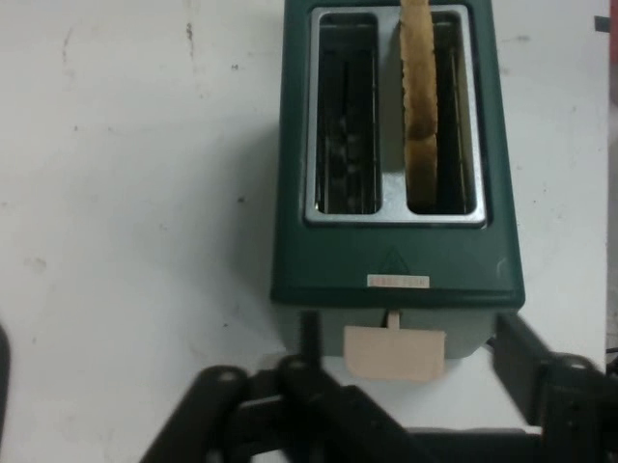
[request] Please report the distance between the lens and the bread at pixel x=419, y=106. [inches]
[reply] 10.6 in
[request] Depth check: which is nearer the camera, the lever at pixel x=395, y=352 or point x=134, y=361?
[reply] the lever at pixel x=395, y=352
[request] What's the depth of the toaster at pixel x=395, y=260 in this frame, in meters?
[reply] 0.292 m
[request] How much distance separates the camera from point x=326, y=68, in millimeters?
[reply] 375 mm
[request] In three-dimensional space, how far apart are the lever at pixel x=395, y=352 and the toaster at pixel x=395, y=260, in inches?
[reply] 2.0 in
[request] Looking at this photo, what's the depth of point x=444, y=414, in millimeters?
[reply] 419 mm
